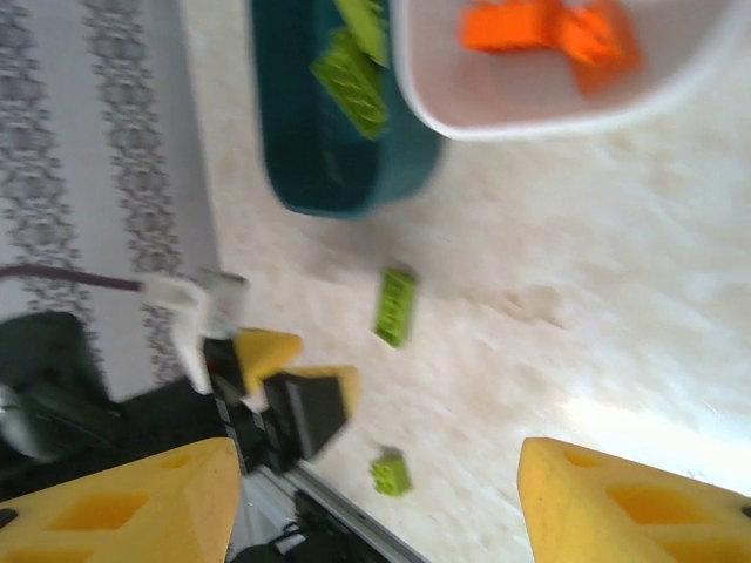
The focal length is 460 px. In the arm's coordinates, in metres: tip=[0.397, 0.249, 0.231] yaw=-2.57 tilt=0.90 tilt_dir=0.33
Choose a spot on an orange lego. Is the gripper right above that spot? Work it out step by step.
Orange lego: at (514, 24)
Where the gripper would land: (712, 286)
Offset right in the image: about -0.096 m
Offset up in the image: about 0.127 m
Image right, in the arm's axes = (cos(yaw), sin(yaw)) = (cos(-2.57), sin(-2.57)) = (-0.841, -0.541)
Image up, in the arm's axes = (-sin(yaw), cos(yaw)) = (0.541, -0.841)
Move = offset right * image right + offset up * image up = -0.096 * (-0.841, -0.541) + 0.127 * (0.541, -0.841) = (0.149, -0.055) m
New position = tip + move = (0.397, 0.249) + (0.149, -0.055) = (0.546, 0.194) m
Length of the move = sqrt(0.149^2 + (-0.055)^2) = 0.159 m
Lined up (within 0.02 m)? 0.159 >= 0.02, so no
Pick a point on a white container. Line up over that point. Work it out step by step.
White container: at (475, 96)
Where the gripper would land: (712, 286)
Offset right in the image: about -0.132 m
Offset up in the image: about 0.097 m
Image right, in the arm's axes = (cos(yaw), sin(yaw)) = (cos(-2.57), sin(-2.57)) = (-0.841, -0.541)
Image up, in the arm's axes = (-sin(yaw), cos(yaw)) = (0.541, -0.841)
Move = offset right * image right + offset up * image up = -0.132 * (-0.841, -0.541) + 0.097 * (0.541, -0.841) = (0.163, -0.010) m
New position = tip + move = (0.397, 0.249) + (0.163, -0.010) = (0.560, 0.239) m
Length of the move = sqrt(0.163^2 + (-0.010)^2) = 0.163 m
Lined up already (within 0.02 m)? 0.163 >= 0.02, so no
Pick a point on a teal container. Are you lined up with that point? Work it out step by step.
Teal container: at (326, 173)
Where the gripper would land: (712, 286)
Offset right in the image: about -0.301 m
Offset up in the image: about 0.048 m
Image right, in the arm's axes = (cos(yaw), sin(yaw)) = (cos(-2.57), sin(-2.57)) = (-0.841, -0.541)
Image up, in the arm's axes = (-sin(yaw), cos(yaw)) = (0.541, -0.841)
Move = offset right * image right + offset up * image up = -0.301 * (-0.841, -0.541) + 0.048 * (0.541, -0.841) = (0.279, 0.122) m
New position = tip + move = (0.397, 0.249) + (0.279, 0.122) = (0.676, 0.371) m
Length of the move = sqrt(0.279^2 + 0.122^2) = 0.305 m
Lined up (within 0.02 m)? 0.305 >= 0.02, so no
